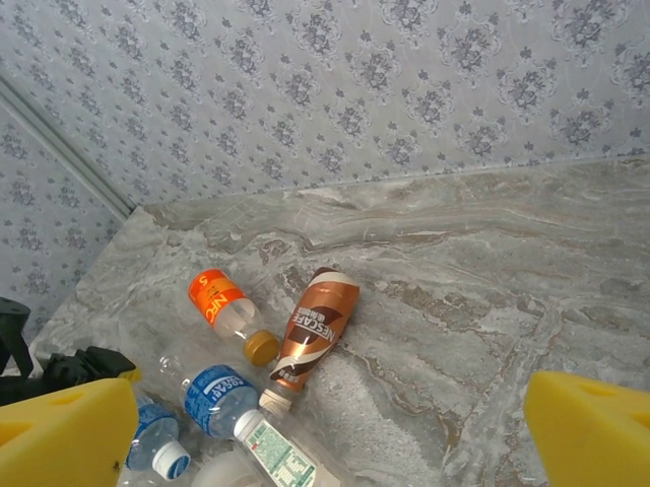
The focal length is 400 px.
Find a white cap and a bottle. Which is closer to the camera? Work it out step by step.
White cap: at (170, 464), depth ≈ 37.8 cm
Bottle: at (231, 314), depth ≈ 48.5 cm
Depths: 37.8 < 48.5
Closer: white cap
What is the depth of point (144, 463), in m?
0.388
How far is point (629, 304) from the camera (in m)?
0.366
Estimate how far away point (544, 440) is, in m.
0.087
